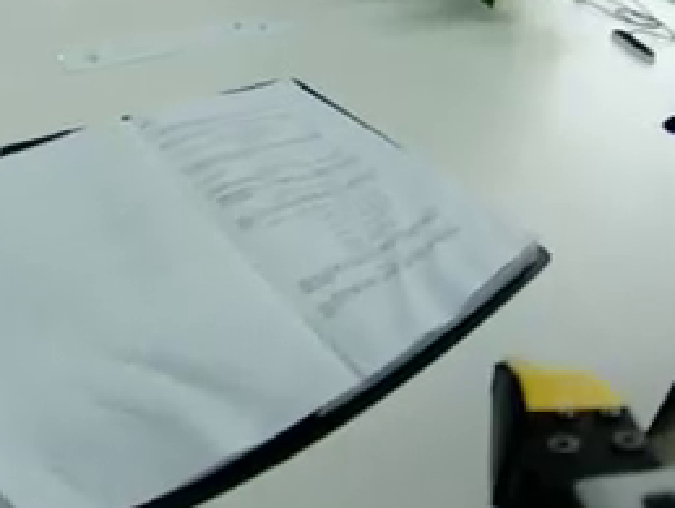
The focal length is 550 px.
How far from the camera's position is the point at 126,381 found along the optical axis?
0.255m

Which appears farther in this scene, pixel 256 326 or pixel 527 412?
pixel 256 326

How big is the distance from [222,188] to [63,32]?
0.374m

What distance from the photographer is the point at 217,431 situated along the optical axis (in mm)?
247

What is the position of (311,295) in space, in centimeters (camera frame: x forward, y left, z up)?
(31.8, 1.4, -2.4)

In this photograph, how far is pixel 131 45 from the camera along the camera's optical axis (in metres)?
0.555

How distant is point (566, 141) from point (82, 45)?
55.4 centimetres

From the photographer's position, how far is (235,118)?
0.452 m

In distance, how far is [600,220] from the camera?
0.449 meters

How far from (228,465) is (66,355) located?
3.97 inches

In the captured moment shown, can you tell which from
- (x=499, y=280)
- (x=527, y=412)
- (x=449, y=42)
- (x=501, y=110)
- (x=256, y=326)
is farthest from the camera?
(x=449, y=42)

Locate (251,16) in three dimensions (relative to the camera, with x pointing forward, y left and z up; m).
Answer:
(0.679, 0.107, 0.316)

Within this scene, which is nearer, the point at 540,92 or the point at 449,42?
the point at 540,92

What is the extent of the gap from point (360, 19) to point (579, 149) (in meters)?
0.379

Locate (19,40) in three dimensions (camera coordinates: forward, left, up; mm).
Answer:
(531, 370, 247)

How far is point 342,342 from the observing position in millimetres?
297

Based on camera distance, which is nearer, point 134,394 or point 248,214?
point 134,394

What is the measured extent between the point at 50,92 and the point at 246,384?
0.362m

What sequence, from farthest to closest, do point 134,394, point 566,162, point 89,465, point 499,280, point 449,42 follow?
1. point 449,42
2. point 566,162
3. point 499,280
4. point 134,394
5. point 89,465

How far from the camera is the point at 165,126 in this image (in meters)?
0.420

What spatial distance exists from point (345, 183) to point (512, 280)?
0.469 feet

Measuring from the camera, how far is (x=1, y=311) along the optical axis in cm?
26.5

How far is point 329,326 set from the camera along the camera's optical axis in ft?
0.997
